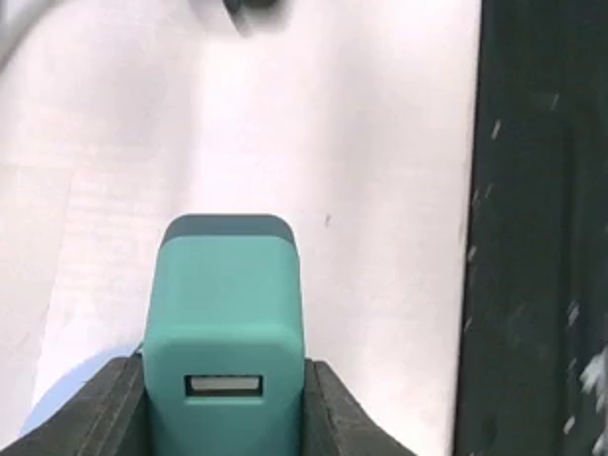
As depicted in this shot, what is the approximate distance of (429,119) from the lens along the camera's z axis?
1.126 feet

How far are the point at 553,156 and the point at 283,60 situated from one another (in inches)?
4.90

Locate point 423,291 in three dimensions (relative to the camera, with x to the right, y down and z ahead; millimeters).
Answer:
(49, 26, 323)

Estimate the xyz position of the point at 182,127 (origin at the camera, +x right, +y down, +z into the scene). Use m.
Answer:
(-0.052, -0.043, 0.332)

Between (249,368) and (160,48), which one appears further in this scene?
(160,48)

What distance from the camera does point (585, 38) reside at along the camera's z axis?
358 millimetres

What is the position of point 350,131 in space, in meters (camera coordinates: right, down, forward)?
(0.020, -0.041, 0.338)

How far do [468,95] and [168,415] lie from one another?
269mm

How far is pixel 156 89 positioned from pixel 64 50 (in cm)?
4.5

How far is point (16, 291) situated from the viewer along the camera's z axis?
1.010ft

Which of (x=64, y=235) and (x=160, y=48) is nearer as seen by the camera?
(x=64, y=235)

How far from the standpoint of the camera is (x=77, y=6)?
343mm

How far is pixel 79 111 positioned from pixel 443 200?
160 mm

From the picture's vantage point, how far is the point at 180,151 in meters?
0.330

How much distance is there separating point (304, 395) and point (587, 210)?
252 mm

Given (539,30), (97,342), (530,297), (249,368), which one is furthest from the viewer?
(539,30)

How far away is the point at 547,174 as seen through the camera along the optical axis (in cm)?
34.0

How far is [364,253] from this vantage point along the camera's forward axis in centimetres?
32.5

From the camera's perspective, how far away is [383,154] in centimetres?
33.7

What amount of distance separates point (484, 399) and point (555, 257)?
68 mm

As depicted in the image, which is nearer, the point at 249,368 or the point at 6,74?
the point at 249,368

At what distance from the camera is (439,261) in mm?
327

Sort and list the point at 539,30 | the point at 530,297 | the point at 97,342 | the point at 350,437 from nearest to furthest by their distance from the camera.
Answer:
the point at 350,437 < the point at 97,342 < the point at 530,297 < the point at 539,30
